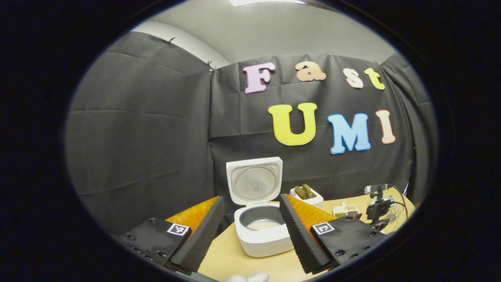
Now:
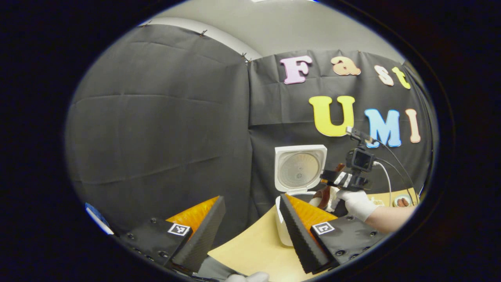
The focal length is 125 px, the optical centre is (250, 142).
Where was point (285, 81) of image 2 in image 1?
[246, 90]
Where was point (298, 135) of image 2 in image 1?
[257, 146]
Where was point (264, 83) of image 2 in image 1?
[225, 93]
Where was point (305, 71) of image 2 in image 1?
[267, 79]
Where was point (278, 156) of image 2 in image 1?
[230, 172]
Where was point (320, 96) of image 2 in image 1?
[280, 105]
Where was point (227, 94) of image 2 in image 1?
[186, 106]
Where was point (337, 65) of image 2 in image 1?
[301, 71]
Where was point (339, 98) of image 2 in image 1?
[300, 106]
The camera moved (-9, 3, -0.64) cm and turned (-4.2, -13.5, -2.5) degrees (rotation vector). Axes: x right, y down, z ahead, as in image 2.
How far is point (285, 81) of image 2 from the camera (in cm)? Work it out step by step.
Match in image 1: (246, 90)
Lens distortion: too large to triangulate
Depth ≈ 90.6 cm
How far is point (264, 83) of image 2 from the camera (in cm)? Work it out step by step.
Match in image 1: (225, 93)
Lens distortion: too large to triangulate
Depth ≈ 100.2 cm
